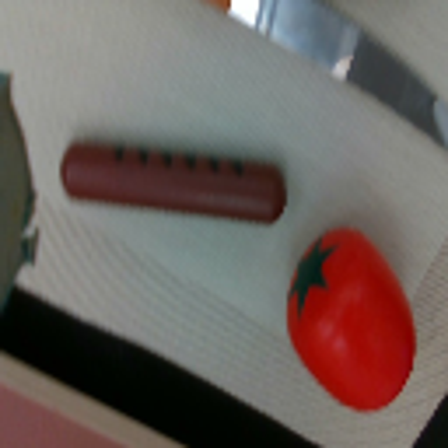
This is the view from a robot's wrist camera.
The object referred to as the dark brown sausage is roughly 4 in long.
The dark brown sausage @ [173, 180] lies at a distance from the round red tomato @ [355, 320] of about 4 in.
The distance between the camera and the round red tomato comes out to 7 in.
